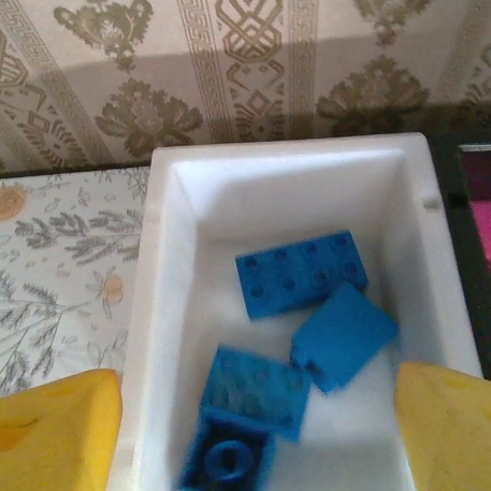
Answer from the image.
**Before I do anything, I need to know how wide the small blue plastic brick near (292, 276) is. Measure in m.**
The small blue plastic brick near (292, 276): about 0.033 m.

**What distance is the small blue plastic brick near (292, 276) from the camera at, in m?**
0.210 m.

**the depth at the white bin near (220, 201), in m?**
The white bin near (220, 201) sits about 0.208 m away.

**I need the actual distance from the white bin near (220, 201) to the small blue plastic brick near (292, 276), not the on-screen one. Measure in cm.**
Around 5.2 cm, point to point.

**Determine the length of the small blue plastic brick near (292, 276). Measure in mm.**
It's 62 mm long.

